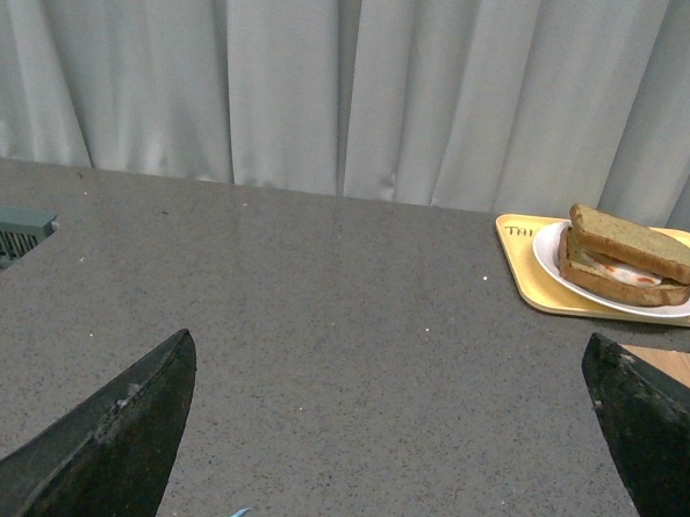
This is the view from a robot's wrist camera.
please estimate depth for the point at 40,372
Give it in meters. Approx. 0.409 meters
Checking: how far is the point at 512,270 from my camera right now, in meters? Approx. 0.584 meters
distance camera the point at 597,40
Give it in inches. Approx. 23.0 inches
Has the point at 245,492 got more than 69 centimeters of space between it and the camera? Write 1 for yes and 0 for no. 0
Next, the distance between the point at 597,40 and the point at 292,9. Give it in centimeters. Approx. 39.5 centimeters
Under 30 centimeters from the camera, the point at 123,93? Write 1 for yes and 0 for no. 0
